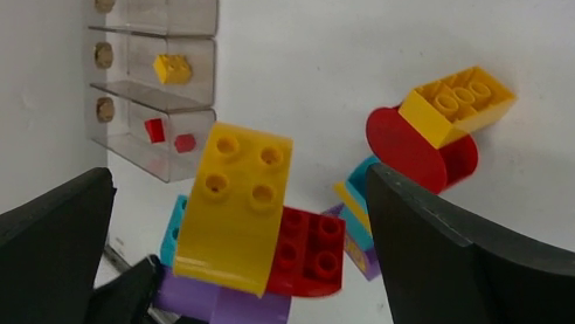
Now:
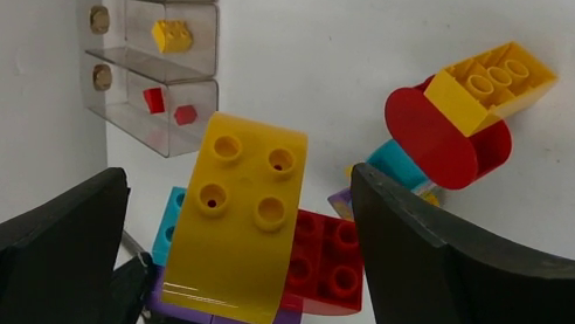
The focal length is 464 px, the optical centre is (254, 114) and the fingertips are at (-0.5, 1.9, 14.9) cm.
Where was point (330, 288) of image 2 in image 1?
[314, 270]
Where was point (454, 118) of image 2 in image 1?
[424, 133]
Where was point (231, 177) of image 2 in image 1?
[230, 169]
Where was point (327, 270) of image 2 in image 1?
[312, 255]
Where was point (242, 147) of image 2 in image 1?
[239, 146]
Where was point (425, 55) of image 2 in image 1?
[401, 80]
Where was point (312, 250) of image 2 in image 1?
[299, 238]
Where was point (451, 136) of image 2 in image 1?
[423, 149]
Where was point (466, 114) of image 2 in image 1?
[435, 128]
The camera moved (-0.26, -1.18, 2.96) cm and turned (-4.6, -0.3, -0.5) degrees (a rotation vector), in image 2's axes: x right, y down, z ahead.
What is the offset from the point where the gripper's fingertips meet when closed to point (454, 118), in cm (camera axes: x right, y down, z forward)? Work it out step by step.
In image 1: (424, 133)
Lens distortion: small
Corrected for the turn = (424, 133) rotated by (4.6, 0.3, 0.5) degrees = (427, 97)
Parallax in x = 427 - 454 = -27 px
Pixels from centre = 427 - 254 = 173 px
Depth = (focal length * move right - pixels from centre * move ahead) / parallax = (464 * (-0.26) - 173 * 2.96) / (-27) = (-120.64 - 512.08) / (-27) = -632.72 / (-27) = 23.4 cm
Right of the camera = (x - centre x) * depth / focal length = (454 - 254) * 23.4 / 464 = 10.1 cm
Down from the camera = (y - centre y) * depth / focal length = (118 - 114) * 23.4 / 464 = 0.2 cm
From the fingertips = (right, down, depth) - fingertips = (10.1, 0.2, 23.4) - (-0.5, 1.9, 14.9) = (10.6, -1.7, 8.5) cm
Between the fingers? no
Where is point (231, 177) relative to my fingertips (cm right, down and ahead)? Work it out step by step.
In image 1: (230, 169)
Lens distortion: small
Corrected for the turn = (230, 169) rotated by (4.6, 0.3, 0.5) degrees = (232, 131)
Parallax in y = 131 - 177 = -46 px
Pixels from centre = 131 - 114 = 17 px
Depth = (focal length * move down - pixels from centre * move ahead) / parallax = (464 * (-1.18) - 17 * 2.96) / (-46) = (-547.52 - 50.32) / (-46) = -597.84 / (-46) = 13.0 cm
Right of the camera = (x - centre x) * depth / focal length = (231 - 254) * 13.0 / 464 = -0.6 cm
Down from the camera = (y - centre y) * depth / focal length = (177 - 114) * 13.0 / 464 = 1.8 cm
From the fingertips = (right, down, depth) - fingertips = (-0.6, 1.8, 13.0) - (-0.5, 1.9, 14.9) = (-0.1, -0.1, -1.9) cm
Between the fingers? maybe
